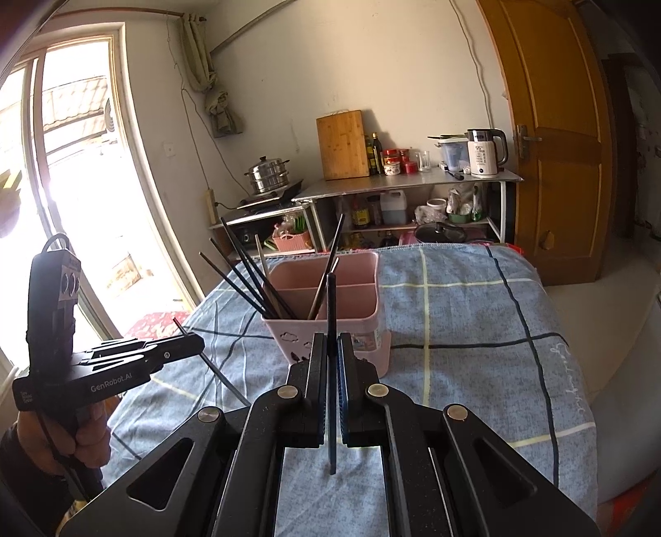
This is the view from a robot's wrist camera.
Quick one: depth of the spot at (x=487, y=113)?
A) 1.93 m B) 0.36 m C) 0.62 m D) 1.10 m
D
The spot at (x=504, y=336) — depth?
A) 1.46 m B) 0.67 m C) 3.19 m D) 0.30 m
D
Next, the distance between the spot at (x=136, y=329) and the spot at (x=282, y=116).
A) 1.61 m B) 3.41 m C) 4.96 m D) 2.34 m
D
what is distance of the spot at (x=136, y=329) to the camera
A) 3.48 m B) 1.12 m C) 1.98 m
C
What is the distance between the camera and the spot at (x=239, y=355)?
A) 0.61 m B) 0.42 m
B
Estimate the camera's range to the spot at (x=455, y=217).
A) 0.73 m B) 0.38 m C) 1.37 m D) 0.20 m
C
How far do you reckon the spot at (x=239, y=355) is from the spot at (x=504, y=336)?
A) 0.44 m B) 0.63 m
A
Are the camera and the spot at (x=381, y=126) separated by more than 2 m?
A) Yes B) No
B
